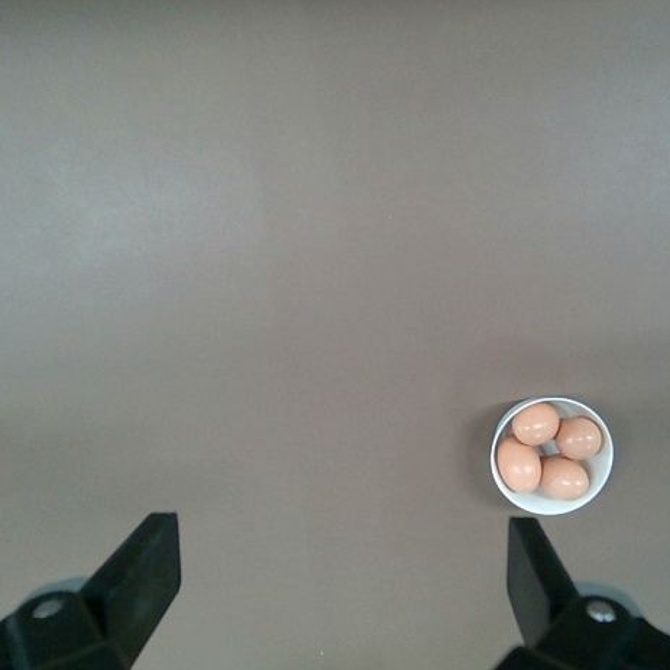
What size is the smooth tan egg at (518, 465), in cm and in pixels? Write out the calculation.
Real size ≈ 4.9 cm
Edges: (518, 442), (518, 492)
Apparent size = 492 − 442 = 50 px
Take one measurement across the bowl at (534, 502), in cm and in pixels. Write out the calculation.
Real size ≈ 11.3 cm
Edges: (552, 398), (552, 514)
Apparent size = 514 − 398 = 116 px
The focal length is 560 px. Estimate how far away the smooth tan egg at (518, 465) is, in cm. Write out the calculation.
Distance = focal length × real size / apparent size = 560 × 4.9 / 50 = 54.9 cm
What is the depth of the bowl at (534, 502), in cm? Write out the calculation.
Distance = focal length × real size / apparent size = 560 × 11.3 / 116 = 54.6 cm
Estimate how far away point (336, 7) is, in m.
0.528
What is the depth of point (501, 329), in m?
0.569
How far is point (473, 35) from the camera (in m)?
0.530
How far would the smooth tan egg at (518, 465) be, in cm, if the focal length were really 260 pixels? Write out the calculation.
Distance = focal length × real size / apparent size = 260 × 4.9 / 50 = 25.5 cm
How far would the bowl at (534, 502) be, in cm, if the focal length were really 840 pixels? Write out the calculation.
Distance = focal length × real size / apparent size = 840 × 11.3 / 116 = 81.8 cm
